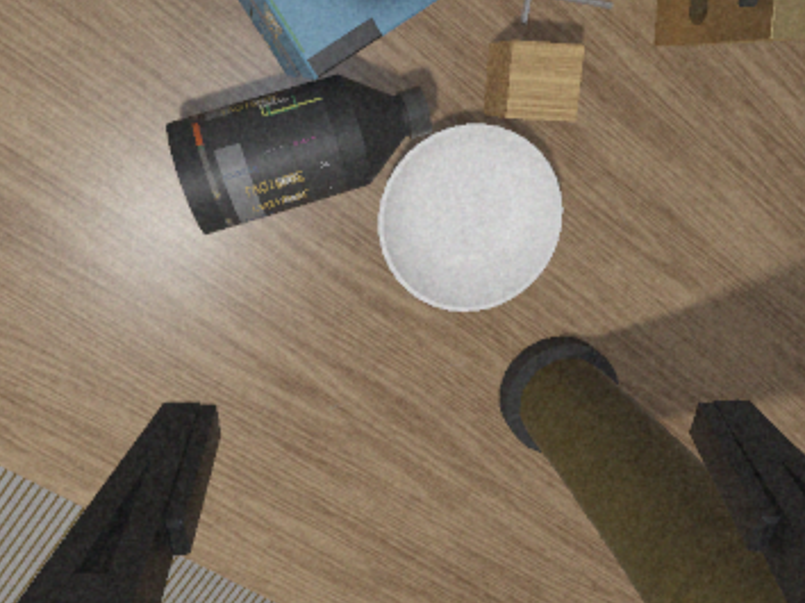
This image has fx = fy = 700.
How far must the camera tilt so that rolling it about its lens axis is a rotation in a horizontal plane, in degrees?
21
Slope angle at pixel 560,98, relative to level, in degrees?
0
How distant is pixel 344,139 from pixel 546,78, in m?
0.14
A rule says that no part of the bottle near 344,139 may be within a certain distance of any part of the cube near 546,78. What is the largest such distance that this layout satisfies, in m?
0.05
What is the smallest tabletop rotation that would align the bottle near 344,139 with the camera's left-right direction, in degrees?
15
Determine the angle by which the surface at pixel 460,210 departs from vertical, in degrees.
90
